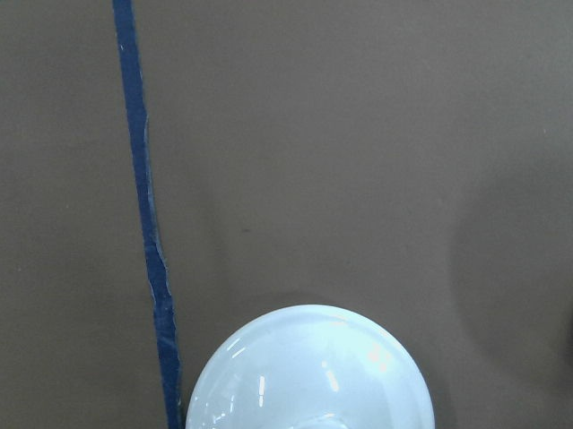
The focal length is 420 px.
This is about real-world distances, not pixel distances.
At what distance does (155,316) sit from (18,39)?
14.7 cm

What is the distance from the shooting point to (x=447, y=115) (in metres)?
0.21

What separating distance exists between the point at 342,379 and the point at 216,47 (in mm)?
167

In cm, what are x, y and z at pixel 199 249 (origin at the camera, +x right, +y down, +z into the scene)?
(-4.1, 1.6, 19.5)

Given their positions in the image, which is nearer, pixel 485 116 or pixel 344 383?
pixel 344 383

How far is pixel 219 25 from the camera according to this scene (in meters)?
0.20

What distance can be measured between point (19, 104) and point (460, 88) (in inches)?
8.42

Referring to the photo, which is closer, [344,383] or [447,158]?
[344,383]

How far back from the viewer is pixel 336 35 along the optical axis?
208 millimetres

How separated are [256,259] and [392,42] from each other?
127mm

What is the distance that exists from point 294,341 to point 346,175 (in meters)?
0.08

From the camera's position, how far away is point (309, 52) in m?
0.21

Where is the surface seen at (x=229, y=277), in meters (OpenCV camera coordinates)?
(-0.027, 0.029, 0.195)

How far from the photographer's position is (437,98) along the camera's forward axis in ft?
0.68

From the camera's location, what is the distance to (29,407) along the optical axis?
185 millimetres

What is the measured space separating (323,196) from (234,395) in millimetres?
99

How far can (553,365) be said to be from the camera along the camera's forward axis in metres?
0.20

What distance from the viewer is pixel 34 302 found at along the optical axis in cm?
18.9

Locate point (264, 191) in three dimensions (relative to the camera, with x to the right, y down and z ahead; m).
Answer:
(-0.010, -0.011, 0.199)

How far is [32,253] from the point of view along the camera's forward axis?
0.19 m
